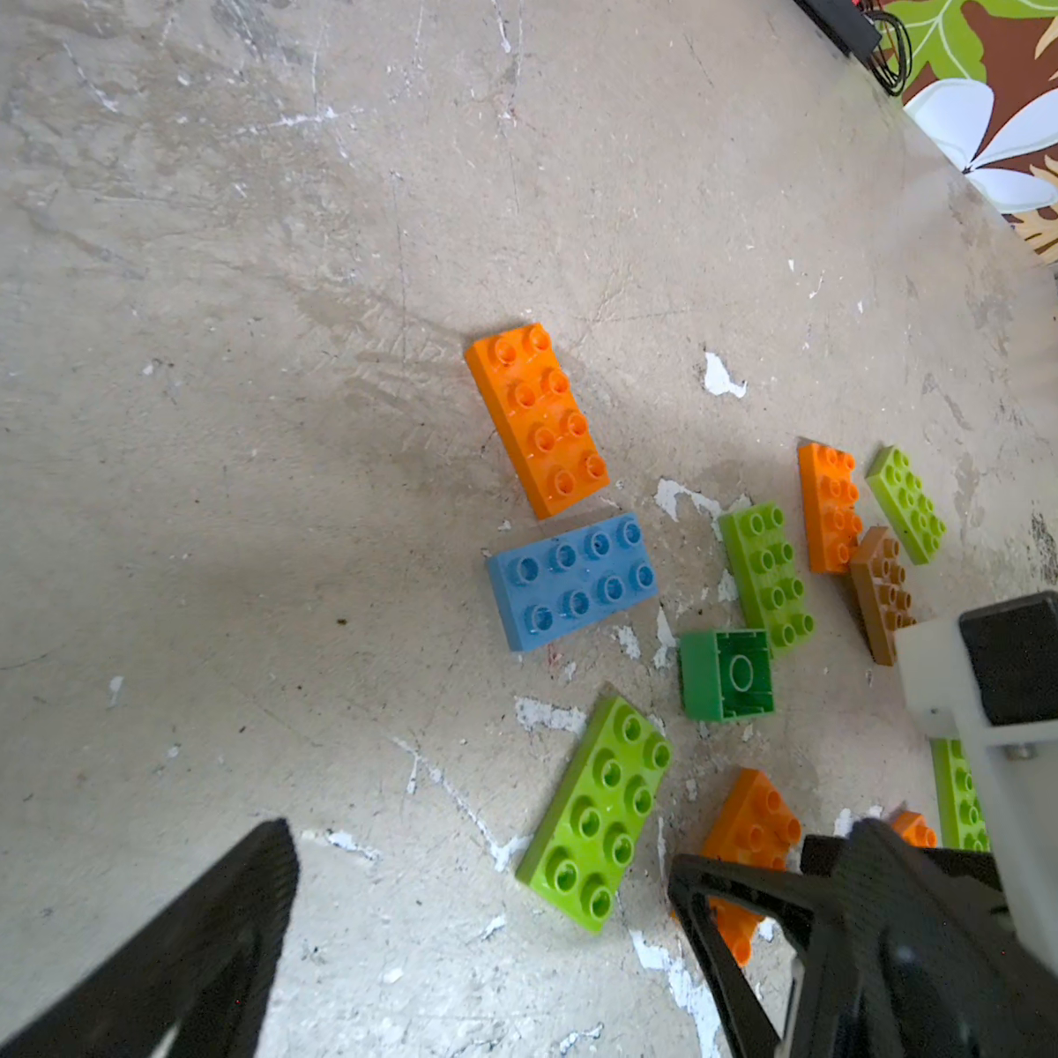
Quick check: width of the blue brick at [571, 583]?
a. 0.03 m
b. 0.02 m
a
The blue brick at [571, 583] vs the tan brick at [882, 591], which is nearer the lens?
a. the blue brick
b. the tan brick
a
